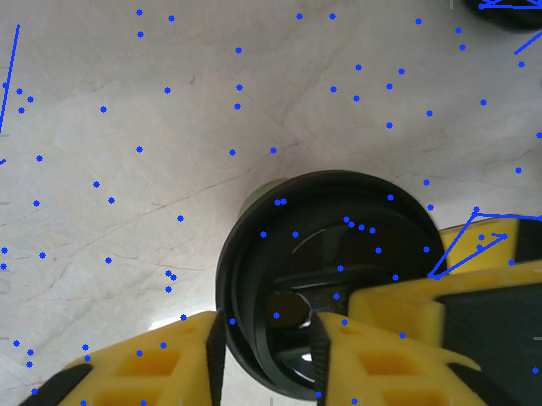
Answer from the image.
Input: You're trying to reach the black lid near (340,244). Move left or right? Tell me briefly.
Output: Hmm, right.
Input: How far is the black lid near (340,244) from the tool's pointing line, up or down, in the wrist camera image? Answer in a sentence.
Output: Shift 1.3 centimeters up to line up.
